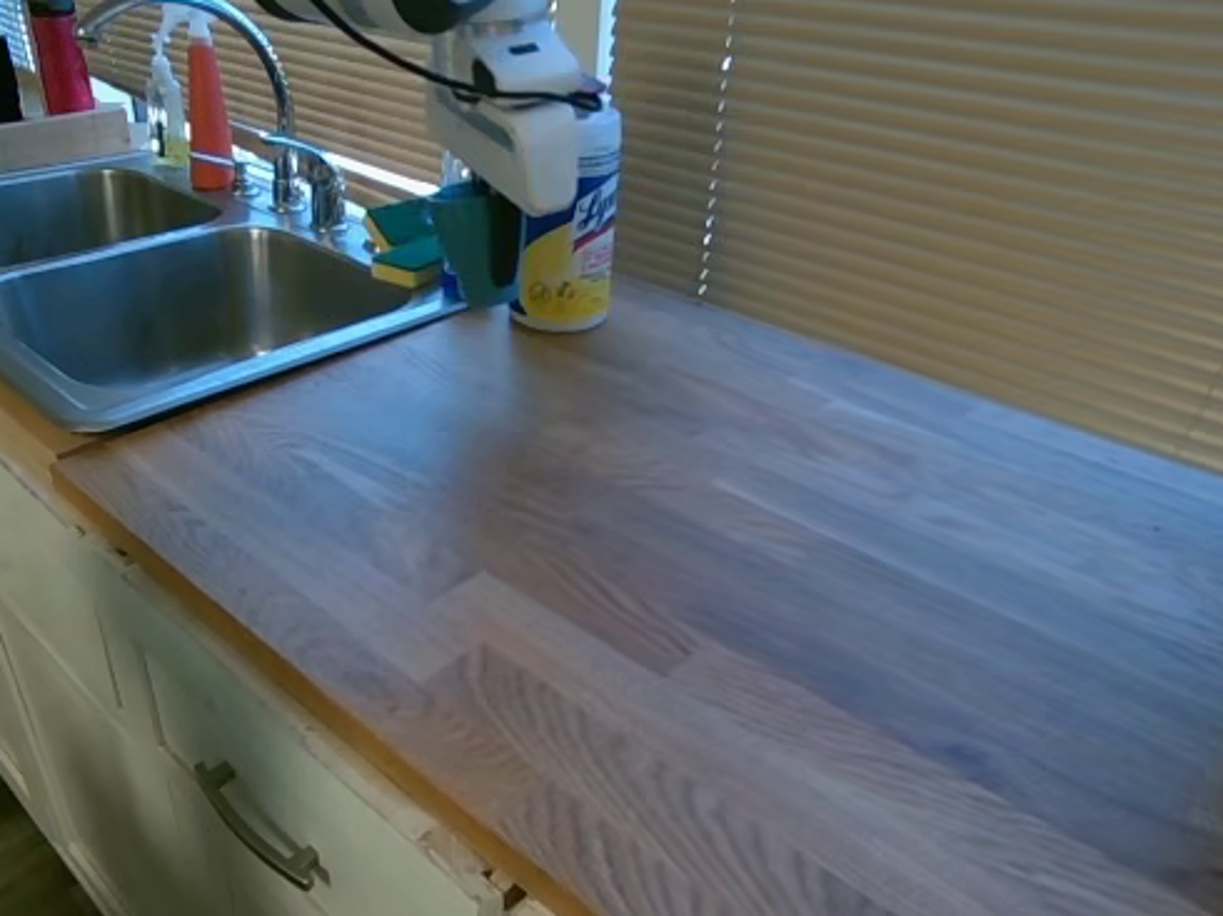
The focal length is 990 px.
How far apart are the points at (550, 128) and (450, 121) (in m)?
0.153
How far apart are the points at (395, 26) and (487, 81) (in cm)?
8.4
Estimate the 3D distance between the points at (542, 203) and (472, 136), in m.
0.110
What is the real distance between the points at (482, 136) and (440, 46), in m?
0.074
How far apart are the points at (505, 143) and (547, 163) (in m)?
0.049
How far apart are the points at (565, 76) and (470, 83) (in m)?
0.070
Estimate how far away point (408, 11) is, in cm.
59.8
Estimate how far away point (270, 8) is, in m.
0.669
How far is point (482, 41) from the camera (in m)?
0.682
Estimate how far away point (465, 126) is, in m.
0.778
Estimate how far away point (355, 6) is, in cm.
61.6
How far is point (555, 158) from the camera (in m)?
0.689
